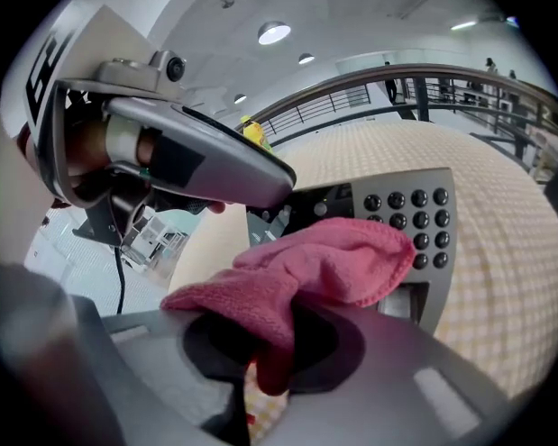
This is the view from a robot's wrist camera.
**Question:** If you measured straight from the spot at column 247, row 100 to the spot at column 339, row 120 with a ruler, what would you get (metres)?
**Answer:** 7.294 m

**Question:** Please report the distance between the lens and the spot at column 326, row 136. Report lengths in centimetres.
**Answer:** 57.3 cm

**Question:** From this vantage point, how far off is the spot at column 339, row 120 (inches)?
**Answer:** 28.5 in

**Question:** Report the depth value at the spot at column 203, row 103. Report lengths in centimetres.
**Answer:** 338.8 cm

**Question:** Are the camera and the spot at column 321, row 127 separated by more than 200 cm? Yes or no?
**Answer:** no

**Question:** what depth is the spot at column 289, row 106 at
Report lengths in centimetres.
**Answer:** 73.6 cm

